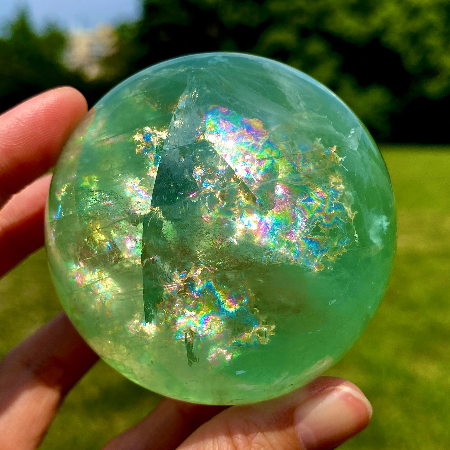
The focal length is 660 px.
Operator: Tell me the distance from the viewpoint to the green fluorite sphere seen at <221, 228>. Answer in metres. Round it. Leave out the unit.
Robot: 0.13
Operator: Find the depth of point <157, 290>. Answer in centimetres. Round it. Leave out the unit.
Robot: 13
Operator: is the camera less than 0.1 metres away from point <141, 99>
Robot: no
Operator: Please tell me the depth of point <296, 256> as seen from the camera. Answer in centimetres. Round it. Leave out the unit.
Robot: 13
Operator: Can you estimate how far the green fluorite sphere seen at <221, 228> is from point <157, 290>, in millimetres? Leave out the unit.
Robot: 17
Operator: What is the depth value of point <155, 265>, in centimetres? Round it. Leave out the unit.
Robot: 13
